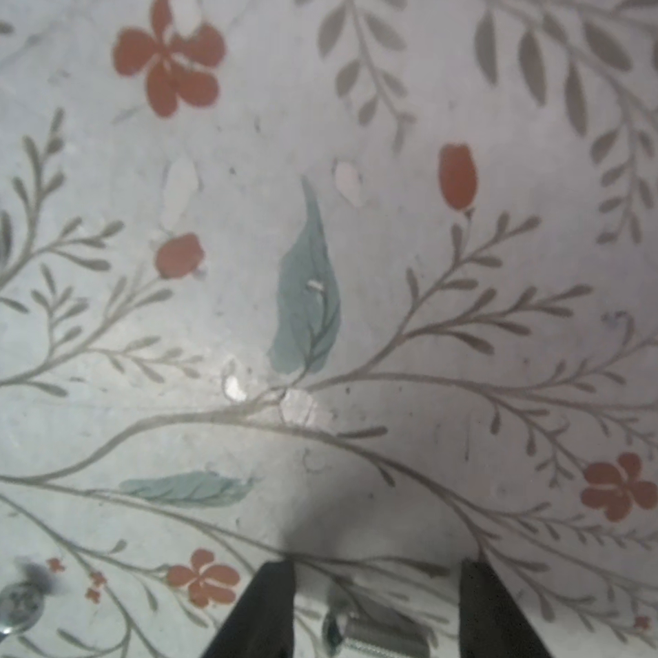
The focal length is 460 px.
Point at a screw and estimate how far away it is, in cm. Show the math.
Location: (395, 641)
Edges: (323, 627), (429, 644)
Span in the image = sqrt((429 - 323)**2 + (644 - 627)**2) = 107 px
Actual span ~ 2.4 cm
Depth = focal length * actual span / span in the image = 460 * 2.4 / 107 = 10.3 cm
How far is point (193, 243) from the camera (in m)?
0.082
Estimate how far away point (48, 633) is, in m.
0.113
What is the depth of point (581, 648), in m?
0.102
